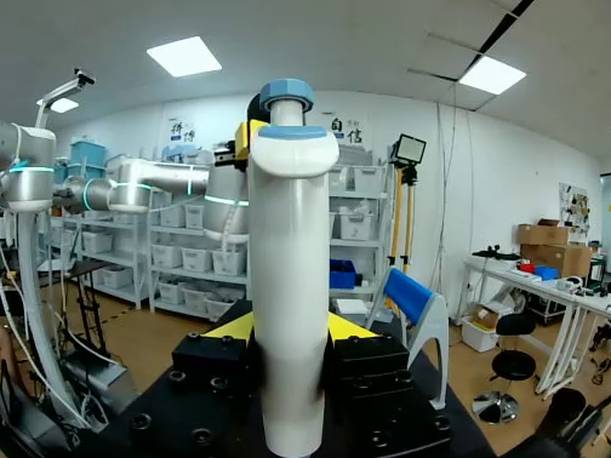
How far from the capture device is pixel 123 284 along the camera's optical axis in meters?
2.58

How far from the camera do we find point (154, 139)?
2.81 m

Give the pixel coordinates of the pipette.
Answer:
(291, 217)

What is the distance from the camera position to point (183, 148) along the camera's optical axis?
9.098 feet

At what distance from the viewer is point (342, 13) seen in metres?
1.37

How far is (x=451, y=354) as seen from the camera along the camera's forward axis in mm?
1854

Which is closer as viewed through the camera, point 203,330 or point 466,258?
point 203,330

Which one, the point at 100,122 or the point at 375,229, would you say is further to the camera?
the point at 100,122

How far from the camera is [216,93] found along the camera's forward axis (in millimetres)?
2741

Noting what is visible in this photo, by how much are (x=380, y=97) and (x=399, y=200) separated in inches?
57.15

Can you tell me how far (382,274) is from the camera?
2.19 meters

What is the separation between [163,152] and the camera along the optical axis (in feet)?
9.14

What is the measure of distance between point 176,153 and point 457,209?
11.380ft

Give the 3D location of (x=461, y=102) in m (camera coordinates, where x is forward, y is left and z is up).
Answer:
(2.440, -1.944, 1.530)

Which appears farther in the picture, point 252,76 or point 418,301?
point 252,76

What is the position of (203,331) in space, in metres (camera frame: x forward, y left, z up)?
(2.168, 0.966, -0.988)

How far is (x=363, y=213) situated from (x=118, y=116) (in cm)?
373.7

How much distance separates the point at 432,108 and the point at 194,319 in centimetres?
365.3
